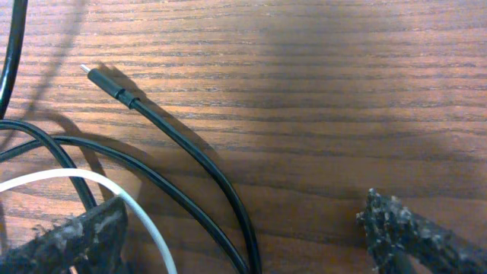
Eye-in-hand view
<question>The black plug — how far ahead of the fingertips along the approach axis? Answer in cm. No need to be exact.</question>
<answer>5 cm.</answer>
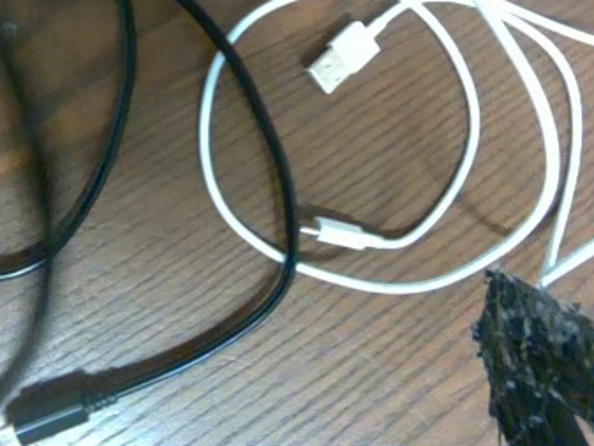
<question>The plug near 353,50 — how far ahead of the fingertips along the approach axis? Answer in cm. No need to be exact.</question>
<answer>13 cm.</answer>
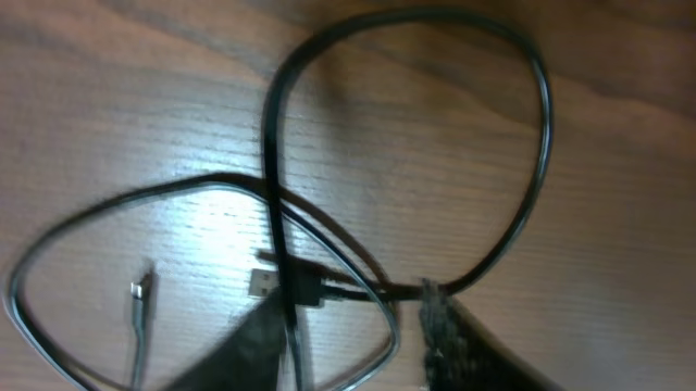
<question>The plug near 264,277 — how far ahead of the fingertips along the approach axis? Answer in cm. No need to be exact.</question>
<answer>6 cm.</answer>
